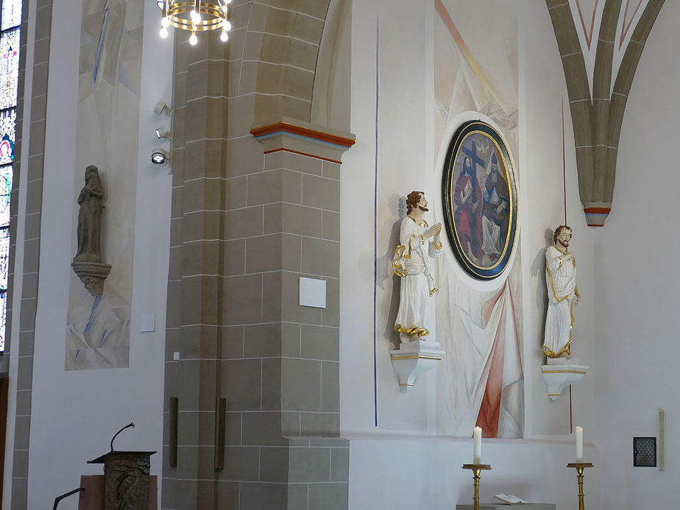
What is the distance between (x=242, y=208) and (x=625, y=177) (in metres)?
5.01

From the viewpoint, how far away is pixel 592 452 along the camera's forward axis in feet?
35.2

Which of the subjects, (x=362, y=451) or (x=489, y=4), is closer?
(x=362, y=451)

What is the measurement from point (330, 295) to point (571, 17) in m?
4.95

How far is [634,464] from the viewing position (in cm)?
1056

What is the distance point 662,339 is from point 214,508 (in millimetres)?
5226

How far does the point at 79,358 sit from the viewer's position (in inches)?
362

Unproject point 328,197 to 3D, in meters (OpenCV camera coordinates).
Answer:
(-0.09, -0.43, 7.91)

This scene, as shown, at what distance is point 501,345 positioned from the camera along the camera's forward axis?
971 centimetres

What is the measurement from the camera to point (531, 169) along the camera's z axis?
34.3ft

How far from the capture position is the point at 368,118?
8.48m

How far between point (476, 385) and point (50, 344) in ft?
12.6

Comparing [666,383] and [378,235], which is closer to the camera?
[378,235]

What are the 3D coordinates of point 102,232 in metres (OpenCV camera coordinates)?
(-2.08, -0.19, 9.20)

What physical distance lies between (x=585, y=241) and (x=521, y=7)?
8.27 feet

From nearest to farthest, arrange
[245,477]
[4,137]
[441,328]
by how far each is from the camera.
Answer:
[245,477], [441,328], [4,137]

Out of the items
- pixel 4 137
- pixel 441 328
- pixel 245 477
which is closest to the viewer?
pixel 245 477

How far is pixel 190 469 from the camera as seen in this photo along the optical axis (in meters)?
7.54

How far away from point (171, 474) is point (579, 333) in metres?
4.88

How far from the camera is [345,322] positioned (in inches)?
316

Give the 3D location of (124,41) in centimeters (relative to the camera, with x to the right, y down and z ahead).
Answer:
(-191, -190, 934)

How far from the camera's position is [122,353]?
8758 millimetres

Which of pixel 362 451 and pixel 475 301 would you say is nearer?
pixel 362 451
